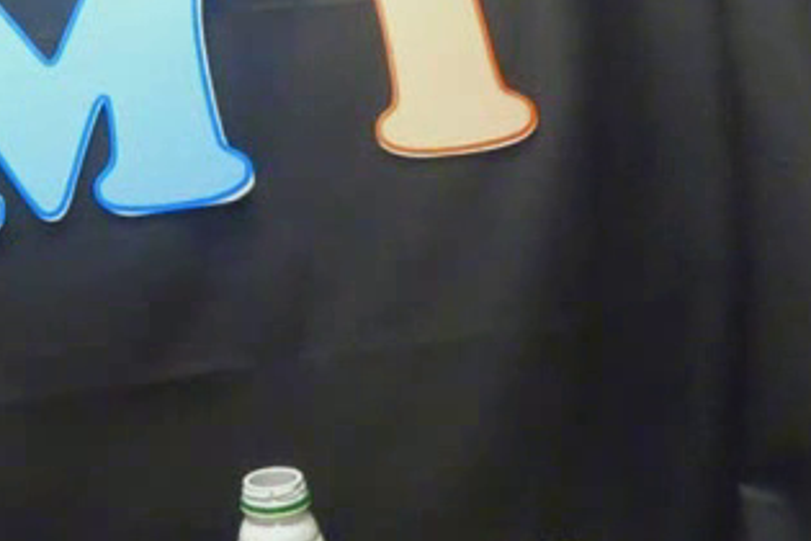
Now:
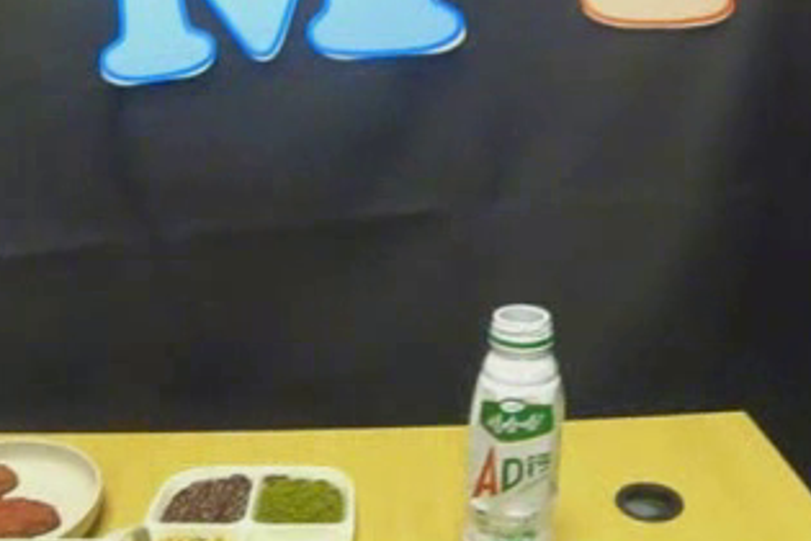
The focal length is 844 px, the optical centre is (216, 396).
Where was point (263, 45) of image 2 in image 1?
[52, 204]
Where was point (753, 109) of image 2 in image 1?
[566, 227]
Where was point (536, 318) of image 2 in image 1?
[288, 480]
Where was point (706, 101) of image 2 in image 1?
[516, 224]
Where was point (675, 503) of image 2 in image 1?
out of view
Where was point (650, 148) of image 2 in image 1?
[453, 282]
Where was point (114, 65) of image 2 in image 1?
out of view
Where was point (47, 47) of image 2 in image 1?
out of view
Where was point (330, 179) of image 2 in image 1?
[120, 336]
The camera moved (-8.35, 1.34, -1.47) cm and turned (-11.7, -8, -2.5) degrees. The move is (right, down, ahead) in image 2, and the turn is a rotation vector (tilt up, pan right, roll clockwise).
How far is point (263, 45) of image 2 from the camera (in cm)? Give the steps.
Match in image 1: (52, 204)
Lens distortion: too large to triangulate
Depth ≈ 72.1 cm
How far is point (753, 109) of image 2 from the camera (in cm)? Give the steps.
Match in image 1: (566, 227)
Lens distortion: too large to triangulate
Depth ≈ 66.6 cm
